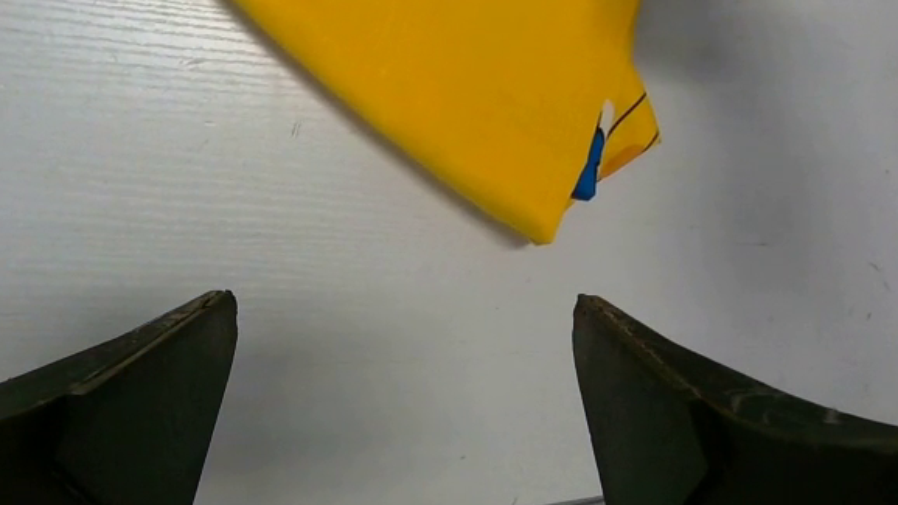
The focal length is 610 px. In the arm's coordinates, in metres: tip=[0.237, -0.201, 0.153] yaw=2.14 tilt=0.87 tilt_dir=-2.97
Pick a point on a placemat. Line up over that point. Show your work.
Placemat: pixel (435, 16)
Where the gripper would land: (286, 246)
Error right in the picture ≈ 0.062 m
Error up in the picture ≈ 0.101 m
Picture right, in the arm's axes = (cos(yaw), sin(yaw)) = (cos(2.14), sin(2.14)) = (-0.539, 0.842)
Picture up, in the arm's axes = (-sin(yaw), cos(yaw)) = (-0.842, -0.539)
Move = error right * picture right + error up * picture up = 0.062 * (-0.539, 0.842) + 0.101 * (-0.842, -0.539) = (-0.118, -0.002) m
Goal = tip + move = (0.237, -0.201) + (-0.118, -0.002) = (0.119, -0.203) m
Distance to move = sqrt((-0.118)^2 + (-0.002)^2) = 0.118 m
Already lined up (within 0.02 m)? 0.118 >= 0.02, so no
